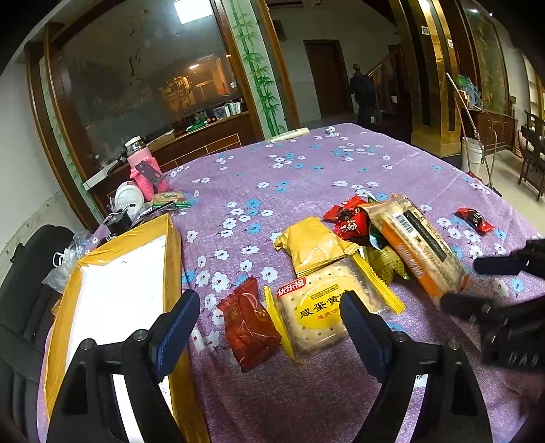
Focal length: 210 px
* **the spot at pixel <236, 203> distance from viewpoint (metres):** 0.37
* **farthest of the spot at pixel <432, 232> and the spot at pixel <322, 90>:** spot at pixel <322, 90>
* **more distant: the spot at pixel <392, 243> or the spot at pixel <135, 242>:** spot at pixel <135, 242>
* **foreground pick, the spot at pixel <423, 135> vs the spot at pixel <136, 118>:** spot at pixel <136, 118>
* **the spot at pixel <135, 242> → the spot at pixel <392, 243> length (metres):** 0.36
